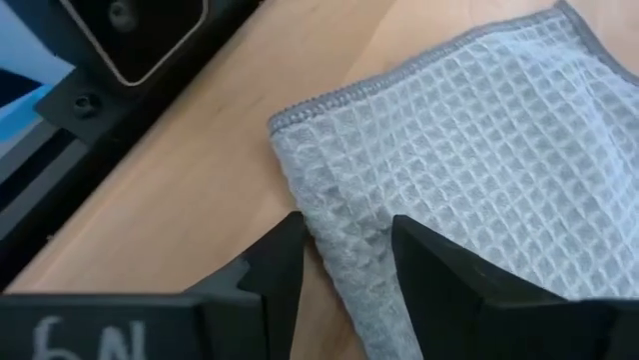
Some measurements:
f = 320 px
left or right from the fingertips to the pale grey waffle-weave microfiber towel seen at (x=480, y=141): right
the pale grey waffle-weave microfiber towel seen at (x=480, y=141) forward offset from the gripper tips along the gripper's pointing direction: 27 millimeters
